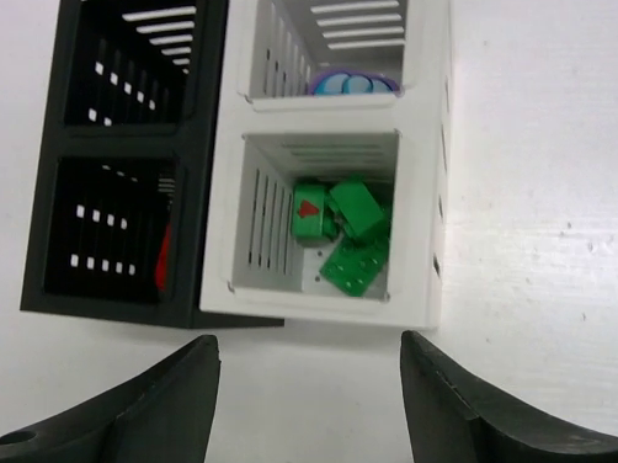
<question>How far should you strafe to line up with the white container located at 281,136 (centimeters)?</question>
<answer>1.5 left</answer>
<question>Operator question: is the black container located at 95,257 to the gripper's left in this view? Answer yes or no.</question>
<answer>Yes.</answer>
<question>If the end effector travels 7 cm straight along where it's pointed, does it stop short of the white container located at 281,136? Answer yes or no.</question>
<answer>Yes.</answer>
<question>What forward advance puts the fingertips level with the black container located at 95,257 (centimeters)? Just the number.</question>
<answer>12.3</answer>
